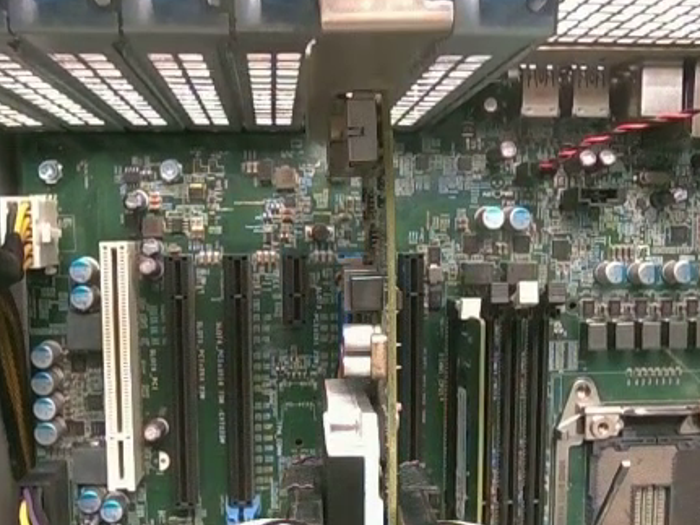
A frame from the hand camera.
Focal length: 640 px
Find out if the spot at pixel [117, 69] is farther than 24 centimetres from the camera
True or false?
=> false
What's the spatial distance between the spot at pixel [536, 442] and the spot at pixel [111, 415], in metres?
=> approximately 0.153 metres
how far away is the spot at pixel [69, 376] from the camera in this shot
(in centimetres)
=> approximately 22.0 centimetres
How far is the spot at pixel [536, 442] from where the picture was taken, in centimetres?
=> approximately 23.8 centimetres
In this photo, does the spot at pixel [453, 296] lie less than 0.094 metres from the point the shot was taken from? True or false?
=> false
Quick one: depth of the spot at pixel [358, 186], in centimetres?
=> approximately 23.0 centimetres
